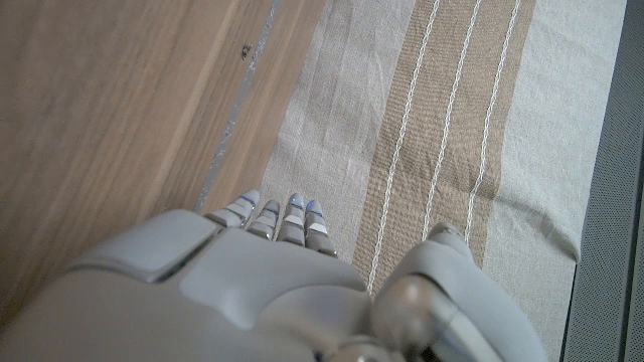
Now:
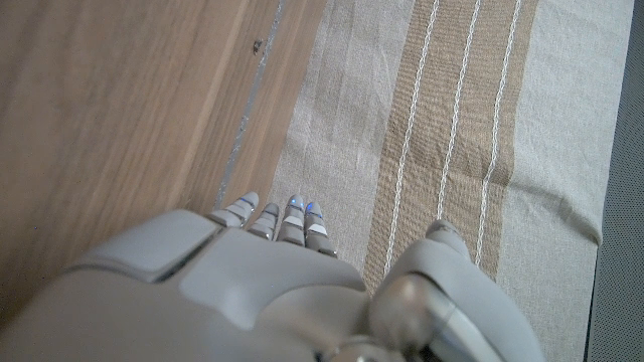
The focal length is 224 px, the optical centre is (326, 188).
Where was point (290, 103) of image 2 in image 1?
[282, 105]
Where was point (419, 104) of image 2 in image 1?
[411, 114]
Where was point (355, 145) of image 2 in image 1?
[346, 151]
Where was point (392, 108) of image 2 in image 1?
[385, 116]
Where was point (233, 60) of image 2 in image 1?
[219, 66]
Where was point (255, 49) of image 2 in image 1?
[243, 54]
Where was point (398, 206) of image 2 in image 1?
[386, 215]
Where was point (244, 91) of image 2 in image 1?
[230, 95]
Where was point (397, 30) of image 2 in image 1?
[394, 39]
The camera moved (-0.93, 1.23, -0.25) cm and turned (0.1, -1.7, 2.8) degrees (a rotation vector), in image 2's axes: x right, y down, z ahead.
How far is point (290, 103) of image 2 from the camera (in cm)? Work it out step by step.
Match in image 1: (282, 105)
Lens distortion: small
Without the rotation = (282, 105) rotated by (-0.1, 1.7, -2.8) degrees = (285, 108)
Disparity in x = 285 − 290 = -5 px, too small to triangulate
Depth ≈ 48.3 cm
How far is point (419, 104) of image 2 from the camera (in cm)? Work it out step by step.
Match in image 1: (411, 114)
Lens distortion: small
Without the rotation = (411, 114) rotated by (-0.1, 1.7, -2.8) degrees = (415, 109)
Disparity in y = 109 − 104 = 5 px, too small to triangulate
Depth ≈ 55.4 cm
